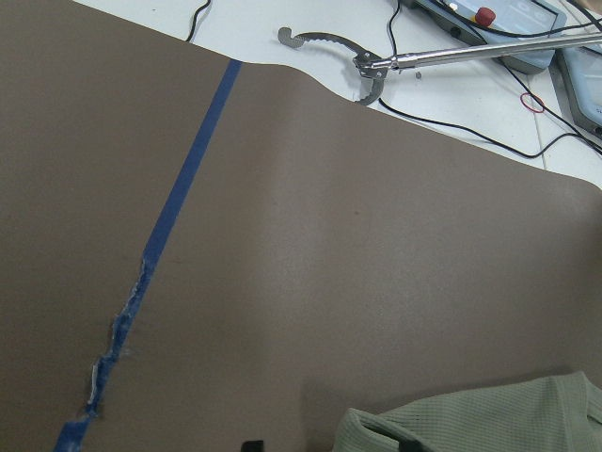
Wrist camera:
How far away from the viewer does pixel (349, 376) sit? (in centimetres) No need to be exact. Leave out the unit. 25
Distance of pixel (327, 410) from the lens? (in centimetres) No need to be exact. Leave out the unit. 24
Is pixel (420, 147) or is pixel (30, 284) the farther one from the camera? pixel (420, 147)
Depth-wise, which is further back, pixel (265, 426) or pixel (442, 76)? pixel (442, 76)
